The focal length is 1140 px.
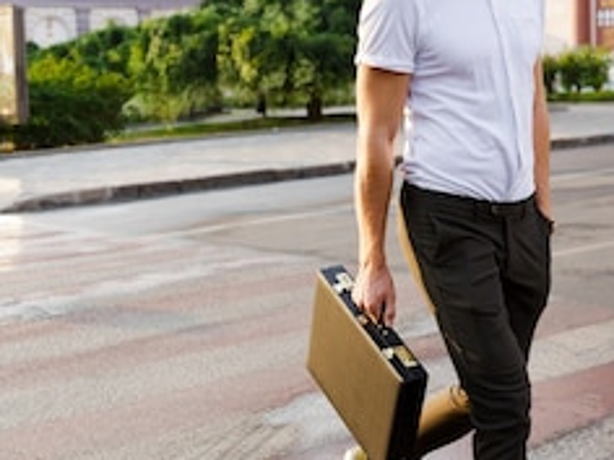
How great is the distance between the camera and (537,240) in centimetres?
302

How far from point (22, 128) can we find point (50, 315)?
1386cm

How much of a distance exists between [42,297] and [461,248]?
534 cm

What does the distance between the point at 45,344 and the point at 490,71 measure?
4.11 metres

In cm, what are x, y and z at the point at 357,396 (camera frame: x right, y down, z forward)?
(14, 45, 312)

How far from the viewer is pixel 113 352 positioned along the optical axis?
6.15 m

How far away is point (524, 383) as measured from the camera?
2918mm

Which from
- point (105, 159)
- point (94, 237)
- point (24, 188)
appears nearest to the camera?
point (94, 237)

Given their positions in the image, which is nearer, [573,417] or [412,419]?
[412,419]

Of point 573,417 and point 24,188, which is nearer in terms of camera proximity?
point 573,417

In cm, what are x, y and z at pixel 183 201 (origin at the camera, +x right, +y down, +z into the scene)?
(-139, -33, 1341)

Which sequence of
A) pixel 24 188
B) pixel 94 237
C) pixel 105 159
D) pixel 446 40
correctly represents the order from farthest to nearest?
pixel 105 159 > pixel 24 188 > pixel 94 237 > pixel 446 40

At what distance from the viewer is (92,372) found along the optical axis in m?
5.75

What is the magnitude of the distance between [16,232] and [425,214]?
29.1 feet

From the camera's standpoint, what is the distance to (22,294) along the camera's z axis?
7.92m

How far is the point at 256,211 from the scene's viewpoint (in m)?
12.0

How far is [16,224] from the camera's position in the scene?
1184 cm

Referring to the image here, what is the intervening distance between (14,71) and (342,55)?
25.0 feet

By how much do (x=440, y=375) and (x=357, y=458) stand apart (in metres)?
1.72

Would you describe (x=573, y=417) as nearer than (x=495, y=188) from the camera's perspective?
No

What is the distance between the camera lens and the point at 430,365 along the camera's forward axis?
548 cm

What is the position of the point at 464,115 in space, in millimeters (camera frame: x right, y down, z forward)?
(403, -293, 2898)

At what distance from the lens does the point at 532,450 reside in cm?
426
